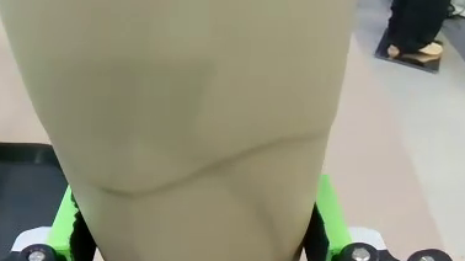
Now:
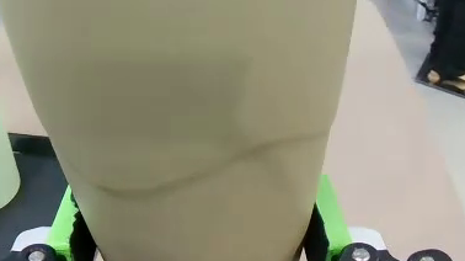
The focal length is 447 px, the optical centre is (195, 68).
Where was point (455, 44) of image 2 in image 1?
[414, 18]
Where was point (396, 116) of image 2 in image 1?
[352, 98]
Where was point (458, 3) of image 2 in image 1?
out of view
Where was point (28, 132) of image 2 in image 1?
out of view
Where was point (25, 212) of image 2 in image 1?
out of view
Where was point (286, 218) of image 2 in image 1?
on the gripper
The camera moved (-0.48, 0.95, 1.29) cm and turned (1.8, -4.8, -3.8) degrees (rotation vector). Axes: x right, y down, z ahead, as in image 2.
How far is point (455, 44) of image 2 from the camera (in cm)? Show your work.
Match in image 1: (414, 18)
Lens distortion: too large to triangulate
Depth: about 184.5 cm
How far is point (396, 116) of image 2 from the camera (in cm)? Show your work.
Match in image 1: (352, 98)
Lens distortion: too large to triangulate
Depth: about 41.8 cm
